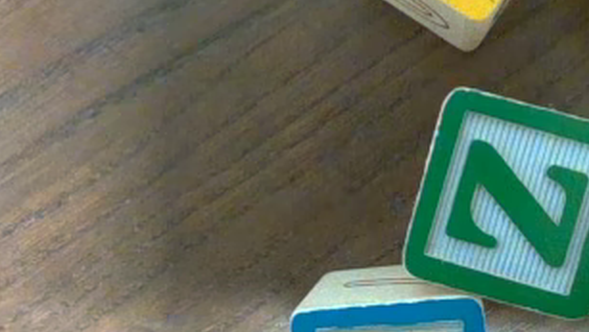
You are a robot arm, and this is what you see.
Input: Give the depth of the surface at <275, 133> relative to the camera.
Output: The camera is 5.1 inches from the surface at <275, 133>.
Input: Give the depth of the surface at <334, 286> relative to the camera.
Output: The camera is 4.3 inches from the surface at <334, 286>.
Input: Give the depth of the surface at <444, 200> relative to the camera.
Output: The camera is 3.6 inches from the surface at <444, 200>.
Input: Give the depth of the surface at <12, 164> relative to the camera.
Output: The camera is 5.6 inches from the surface at <12, 164>.
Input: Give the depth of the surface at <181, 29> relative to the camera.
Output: The camera is 5.2 inches from the surface at <181, 29>.
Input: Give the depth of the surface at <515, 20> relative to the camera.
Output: The camera is 4.6 inches from the surface at <515, 20>.
